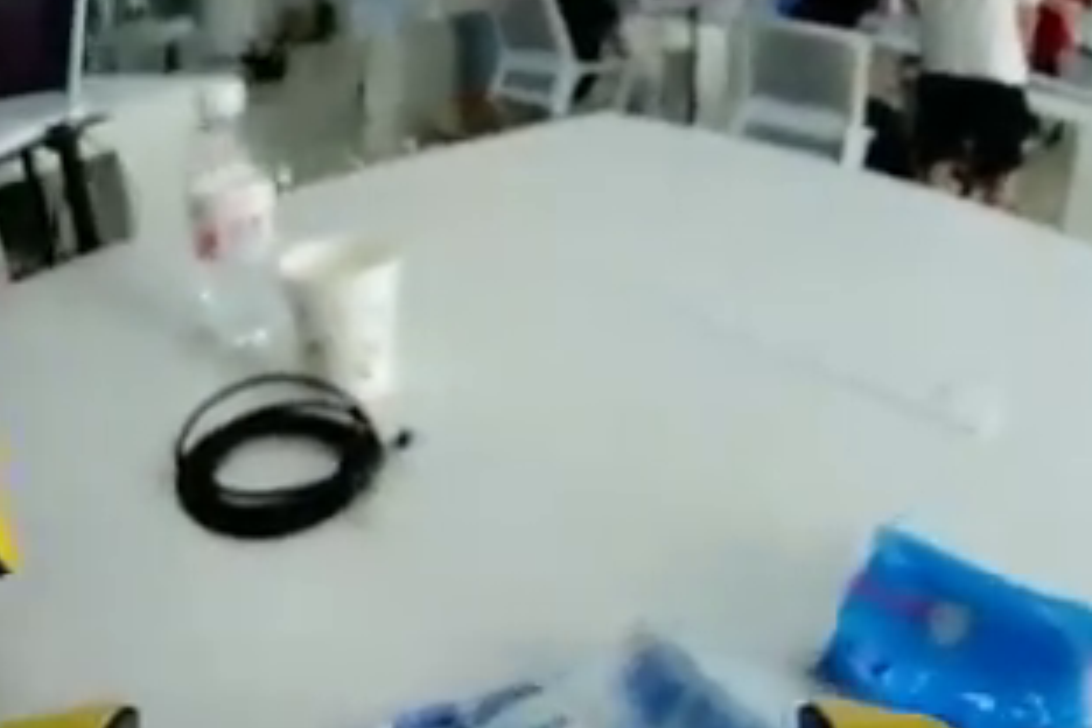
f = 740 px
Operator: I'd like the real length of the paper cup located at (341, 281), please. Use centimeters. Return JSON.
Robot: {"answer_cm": 8.9}
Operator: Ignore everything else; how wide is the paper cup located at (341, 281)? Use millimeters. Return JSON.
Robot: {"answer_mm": 57}
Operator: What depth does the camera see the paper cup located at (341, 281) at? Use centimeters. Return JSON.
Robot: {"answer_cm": 39.0}
